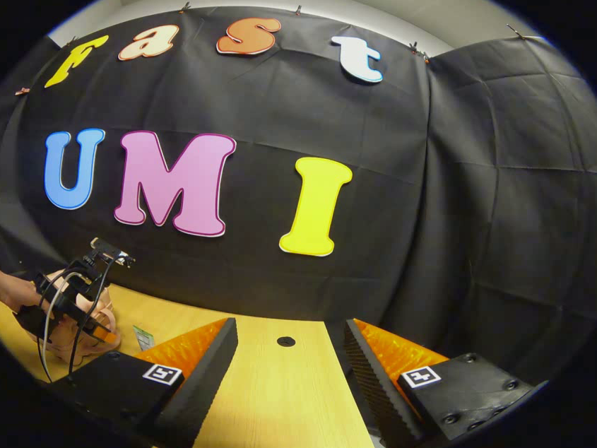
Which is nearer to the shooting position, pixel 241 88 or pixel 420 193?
pixel 241 88

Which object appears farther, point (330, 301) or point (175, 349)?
point (330, 301)

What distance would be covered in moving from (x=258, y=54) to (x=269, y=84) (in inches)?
5.78

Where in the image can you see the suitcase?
(81, 338)

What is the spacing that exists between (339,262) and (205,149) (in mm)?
536

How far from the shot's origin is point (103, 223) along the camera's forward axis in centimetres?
52.1

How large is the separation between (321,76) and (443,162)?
507 mm

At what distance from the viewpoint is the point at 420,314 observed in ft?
2.12

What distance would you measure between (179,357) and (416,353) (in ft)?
0.38

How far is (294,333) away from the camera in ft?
2.10

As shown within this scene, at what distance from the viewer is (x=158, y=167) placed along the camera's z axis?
516 mm

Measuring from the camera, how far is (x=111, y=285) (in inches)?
25.09

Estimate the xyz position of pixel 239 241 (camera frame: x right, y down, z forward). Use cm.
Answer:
(-16.2, 5.5, 60.9)

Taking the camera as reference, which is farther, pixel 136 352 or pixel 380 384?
pixel 136 352

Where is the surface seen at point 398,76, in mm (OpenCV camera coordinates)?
(373, -607, 597)

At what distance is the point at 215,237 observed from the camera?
59.4cm

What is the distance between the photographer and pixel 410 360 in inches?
3.08

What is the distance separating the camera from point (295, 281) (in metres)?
0.67
